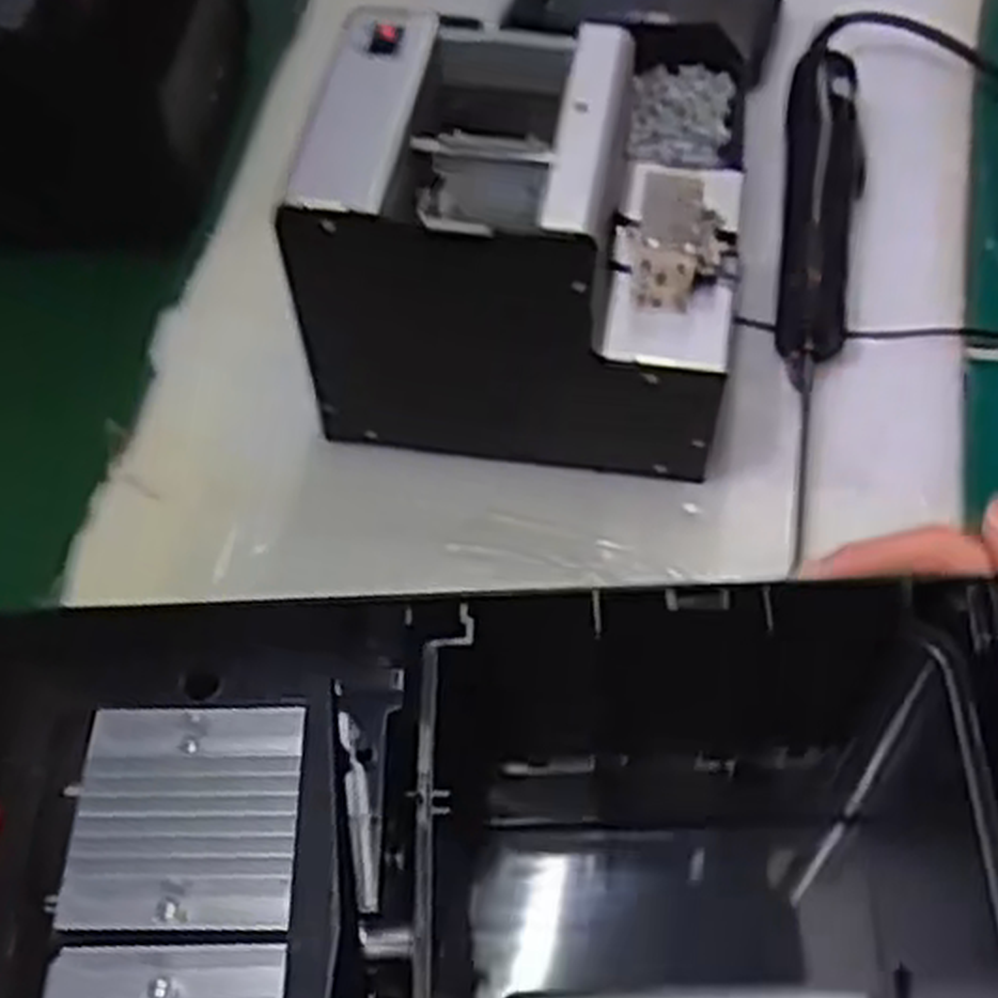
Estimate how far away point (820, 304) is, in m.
0.553
